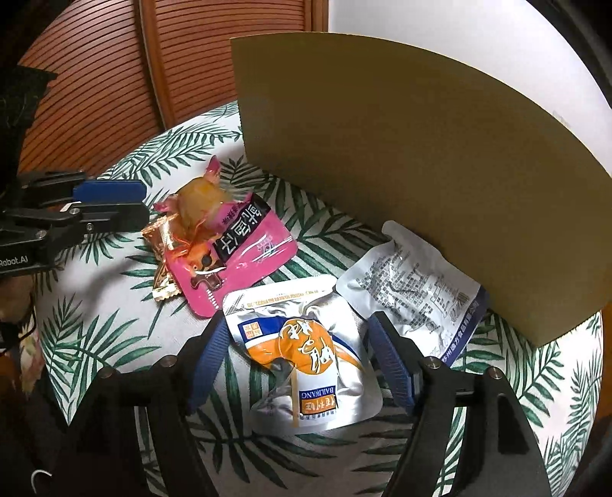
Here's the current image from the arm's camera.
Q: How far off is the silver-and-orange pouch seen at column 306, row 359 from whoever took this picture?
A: Around 3.8 inches
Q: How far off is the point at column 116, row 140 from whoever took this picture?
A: Around 19.1 inches
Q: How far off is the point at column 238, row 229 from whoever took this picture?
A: Around 5.7 inches
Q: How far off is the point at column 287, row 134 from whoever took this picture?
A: Around 6.0 inches
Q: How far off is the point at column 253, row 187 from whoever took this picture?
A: Around 7.5 inches
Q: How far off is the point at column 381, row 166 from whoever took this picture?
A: Around 4.7 inches
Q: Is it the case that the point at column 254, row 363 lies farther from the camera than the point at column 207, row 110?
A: No
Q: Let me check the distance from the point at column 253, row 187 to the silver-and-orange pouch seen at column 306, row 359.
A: Around 5.7 inches
